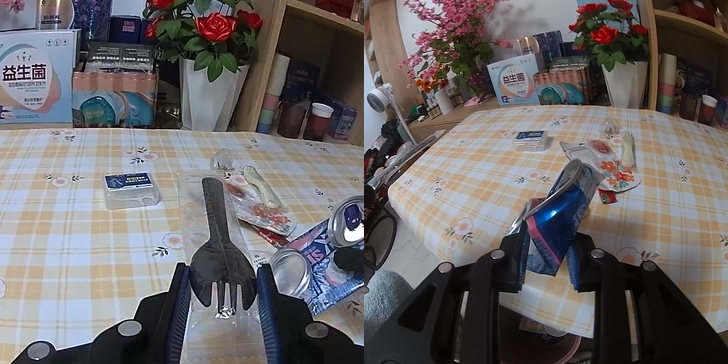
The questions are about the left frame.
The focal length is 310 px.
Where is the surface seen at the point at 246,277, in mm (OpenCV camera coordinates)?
(26, 38, 118)

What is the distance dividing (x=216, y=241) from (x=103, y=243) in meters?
0.265

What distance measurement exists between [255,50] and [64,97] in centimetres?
48.7

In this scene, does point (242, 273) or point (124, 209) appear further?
point (124, 209)

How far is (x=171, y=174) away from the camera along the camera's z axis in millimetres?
532

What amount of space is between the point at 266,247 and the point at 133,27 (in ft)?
2.373

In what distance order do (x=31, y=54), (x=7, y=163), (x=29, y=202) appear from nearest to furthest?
(x=29, y=202)
(x=7, y=163)
(x=31, y=54)

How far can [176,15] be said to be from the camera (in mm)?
602

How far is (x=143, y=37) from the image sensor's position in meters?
0.825

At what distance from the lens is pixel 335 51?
3.149 ft

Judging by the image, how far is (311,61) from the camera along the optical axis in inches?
39.40

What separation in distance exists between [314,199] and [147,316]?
0.505 metres

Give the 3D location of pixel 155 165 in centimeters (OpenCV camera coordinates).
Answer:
(-4.8, -2.9, 55.2)

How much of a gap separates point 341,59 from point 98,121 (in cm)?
85.2

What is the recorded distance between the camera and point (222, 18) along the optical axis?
0.567m

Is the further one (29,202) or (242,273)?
(29,202)

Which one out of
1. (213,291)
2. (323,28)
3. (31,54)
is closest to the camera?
(213,291)

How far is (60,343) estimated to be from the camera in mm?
246

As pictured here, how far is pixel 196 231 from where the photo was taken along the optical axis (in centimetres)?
14.7

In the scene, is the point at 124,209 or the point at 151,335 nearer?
the point at 151,335

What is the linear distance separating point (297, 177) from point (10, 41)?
736 millimetres

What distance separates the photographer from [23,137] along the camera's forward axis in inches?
23.37

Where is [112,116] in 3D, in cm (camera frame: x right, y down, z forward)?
(-16.2, -15.0, 68.3)
